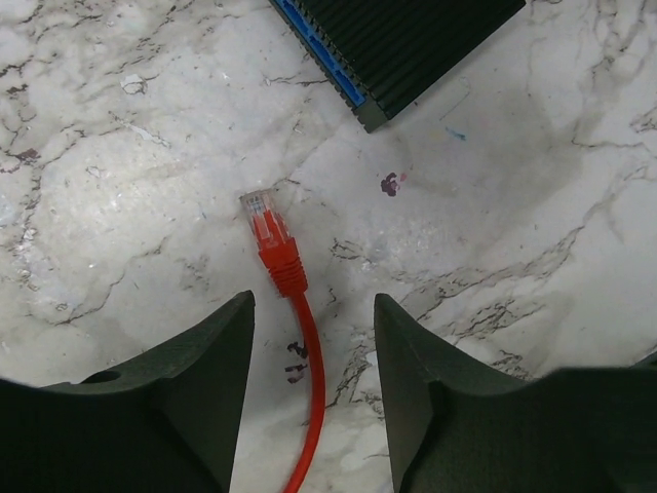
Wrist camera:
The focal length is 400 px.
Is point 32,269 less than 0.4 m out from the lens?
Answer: Yes
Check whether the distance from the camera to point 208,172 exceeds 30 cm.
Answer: No
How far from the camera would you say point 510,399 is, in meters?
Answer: 0.042 m
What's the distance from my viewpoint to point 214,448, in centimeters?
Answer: 9.6 cm
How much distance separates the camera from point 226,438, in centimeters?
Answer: 10.7 cm
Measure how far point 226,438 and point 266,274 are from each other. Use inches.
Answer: 2.8 in
